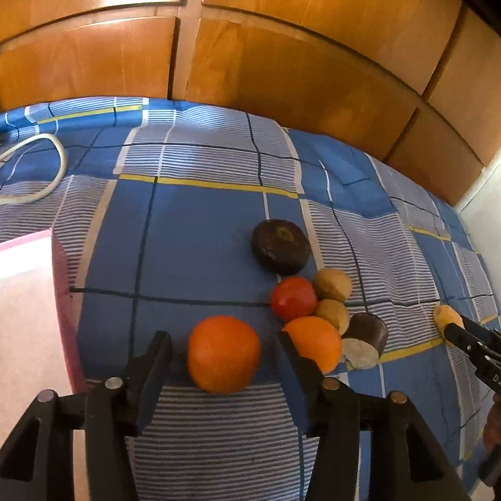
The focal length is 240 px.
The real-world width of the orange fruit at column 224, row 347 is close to 3.4cm.
